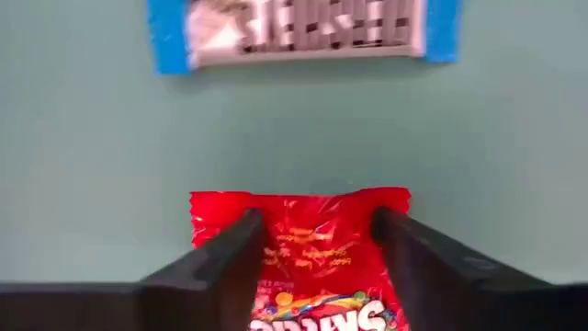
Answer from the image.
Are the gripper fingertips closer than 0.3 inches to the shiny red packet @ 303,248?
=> No.
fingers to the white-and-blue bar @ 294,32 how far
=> About 2.5 inches.
